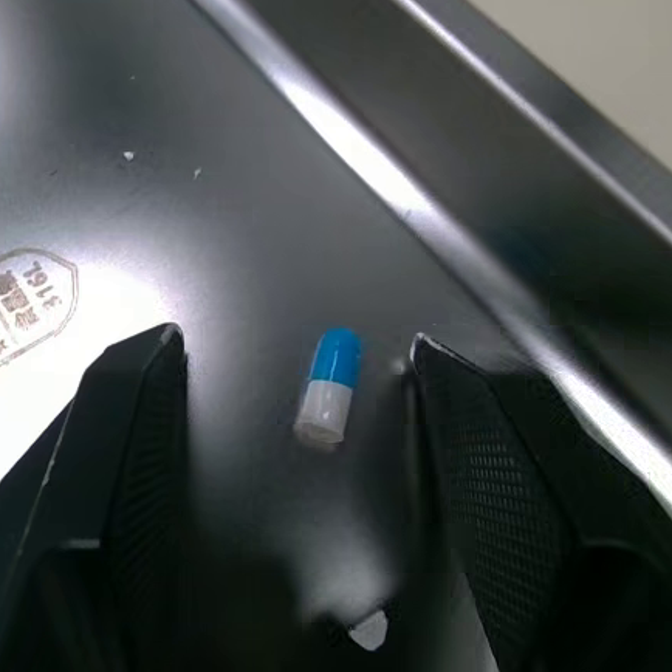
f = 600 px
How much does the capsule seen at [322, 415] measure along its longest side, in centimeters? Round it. 2cm
